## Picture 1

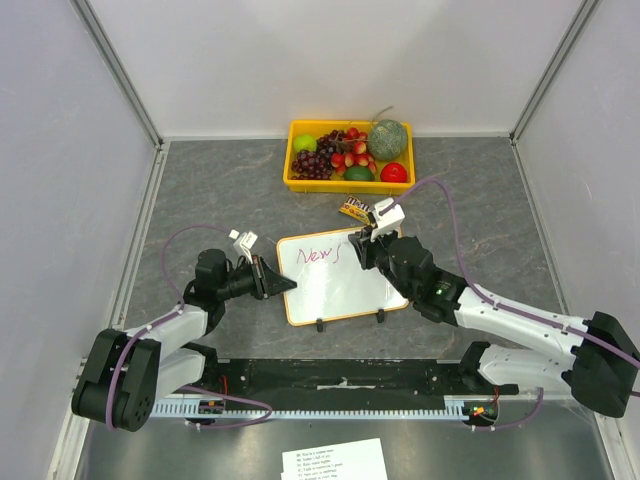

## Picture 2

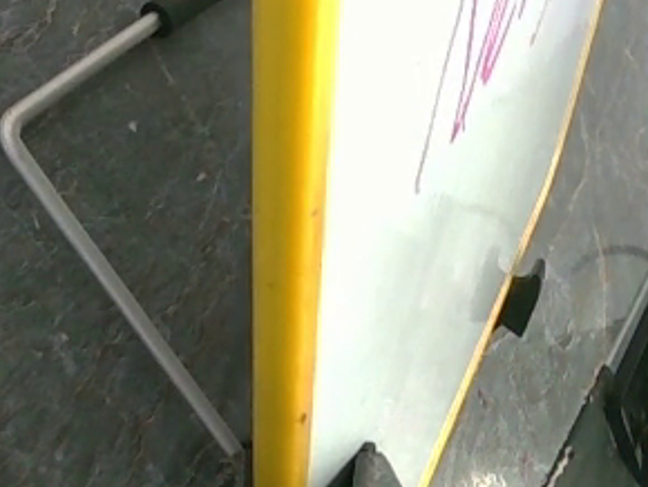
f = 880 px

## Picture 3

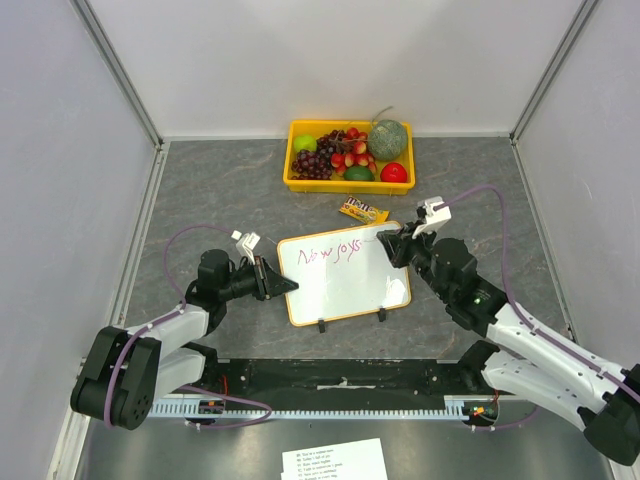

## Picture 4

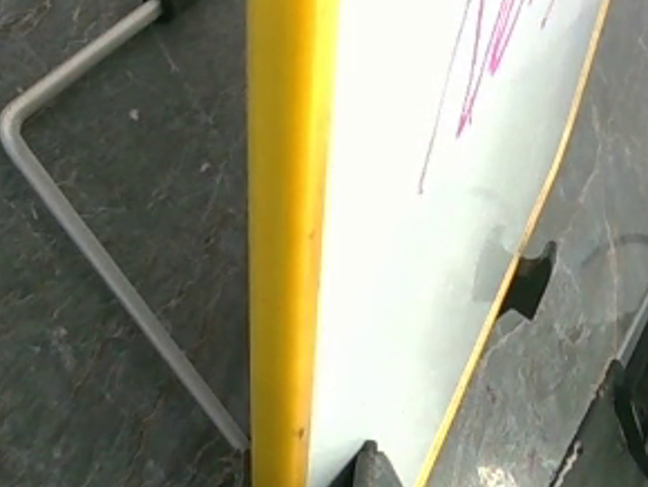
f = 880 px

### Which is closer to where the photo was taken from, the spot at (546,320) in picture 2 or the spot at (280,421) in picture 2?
the spot at (280,421) in picture 2

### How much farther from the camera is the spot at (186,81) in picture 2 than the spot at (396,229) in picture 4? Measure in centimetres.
14.7 centimetres

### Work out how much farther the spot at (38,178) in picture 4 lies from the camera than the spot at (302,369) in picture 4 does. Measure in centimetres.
11.5 centimetres

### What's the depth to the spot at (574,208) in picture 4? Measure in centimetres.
47.1 centimetres

